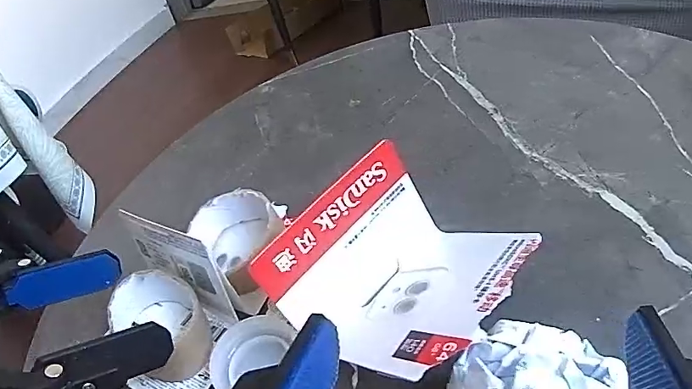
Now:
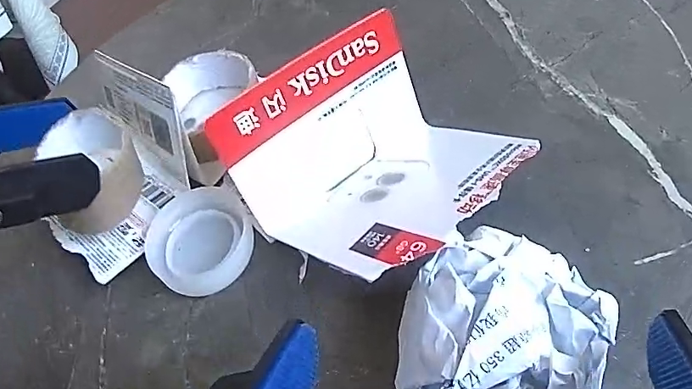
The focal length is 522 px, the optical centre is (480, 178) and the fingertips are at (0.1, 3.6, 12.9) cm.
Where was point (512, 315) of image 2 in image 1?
out of view
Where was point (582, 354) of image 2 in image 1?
out of view
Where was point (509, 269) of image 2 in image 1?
[528, 353]
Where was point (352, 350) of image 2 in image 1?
out of view
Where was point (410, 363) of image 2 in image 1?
out of view
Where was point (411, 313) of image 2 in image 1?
out of view
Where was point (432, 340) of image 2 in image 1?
out of view
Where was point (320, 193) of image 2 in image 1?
[357, 310]
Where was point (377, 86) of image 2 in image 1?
[391, 208]
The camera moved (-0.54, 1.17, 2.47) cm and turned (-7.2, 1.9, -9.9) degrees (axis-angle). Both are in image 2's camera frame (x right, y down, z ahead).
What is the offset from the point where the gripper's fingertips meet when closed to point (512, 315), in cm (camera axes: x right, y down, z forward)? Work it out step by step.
Same point in image 1: out of view, so can't triangulate
Estimated depth: about 11.8 cm
Right of the camera = (x - centre x) * depth / focal length = (512 - 480) * 11.8 / 522 = 0.7 cm
Down from the camera = (y - centre y) * depth / focal length = (315 - 178) * 11.8 / 522 = 3.1 cm
Offset = (right, down, depth) - fingertips = (0.7, 3.1, 11.8) - (0.1, 3.6, 12.9) = (0.6, -0.5, -1.1) cm
Between the fingers? yes
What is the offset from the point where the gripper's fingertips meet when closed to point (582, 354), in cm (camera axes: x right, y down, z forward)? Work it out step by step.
Same point in image 1: out of view, so can't triangulate
Estimated depth: about 12.0 cm
Right of the camera: about 2.5 cm
Down from the camera: about 4.3 cm
Offset = (right, down, depth) - fingertips = (2.5, 4.3, 12.0) - (0.1, 3.6, 12.9) = (2.4, 0.7, -0.9) cm
Between the fingers? maybe
